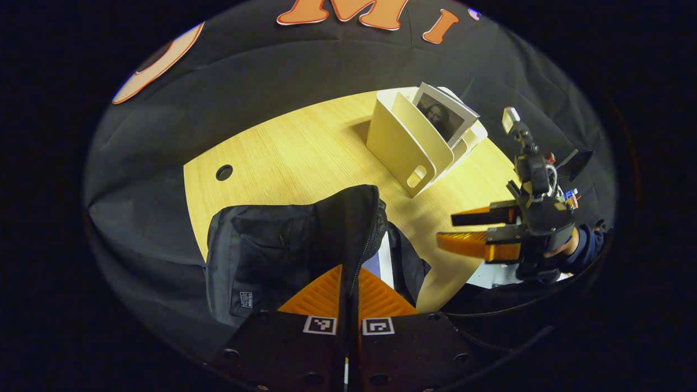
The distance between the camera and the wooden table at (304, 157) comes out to 47 cm.
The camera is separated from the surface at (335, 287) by 10 cm.
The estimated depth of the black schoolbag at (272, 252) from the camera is 29 cm.
